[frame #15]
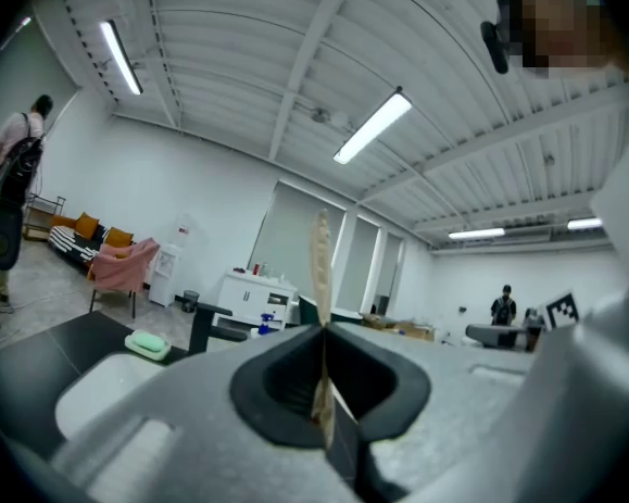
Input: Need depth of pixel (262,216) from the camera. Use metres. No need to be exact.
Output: Approximately 2.6 m
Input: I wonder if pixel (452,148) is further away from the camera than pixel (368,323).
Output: No
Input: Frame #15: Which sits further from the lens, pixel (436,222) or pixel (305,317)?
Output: Pixel (436,222)
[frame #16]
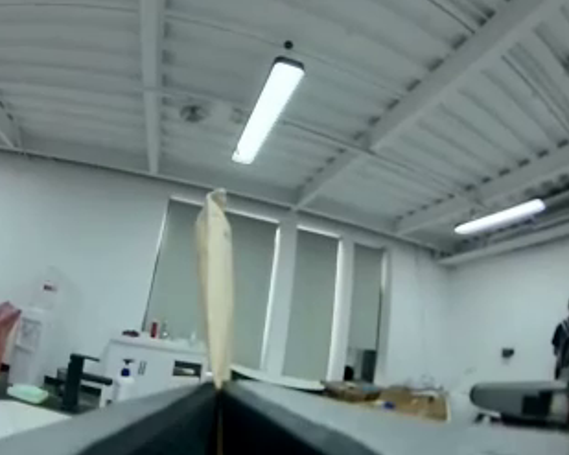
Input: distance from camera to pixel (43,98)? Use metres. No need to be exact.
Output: Approximately 1.9 m
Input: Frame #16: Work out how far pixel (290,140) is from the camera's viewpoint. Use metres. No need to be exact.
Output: Approximately 2.7 m
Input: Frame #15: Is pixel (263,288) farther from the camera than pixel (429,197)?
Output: No
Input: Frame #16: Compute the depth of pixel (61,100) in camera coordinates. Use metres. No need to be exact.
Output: Approximately 2.0 m
